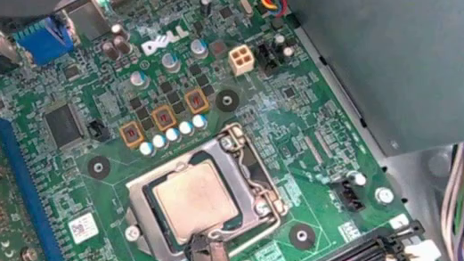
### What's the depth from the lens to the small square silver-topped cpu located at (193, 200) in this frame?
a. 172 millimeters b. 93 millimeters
a

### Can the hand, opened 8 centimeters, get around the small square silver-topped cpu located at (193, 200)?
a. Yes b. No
a

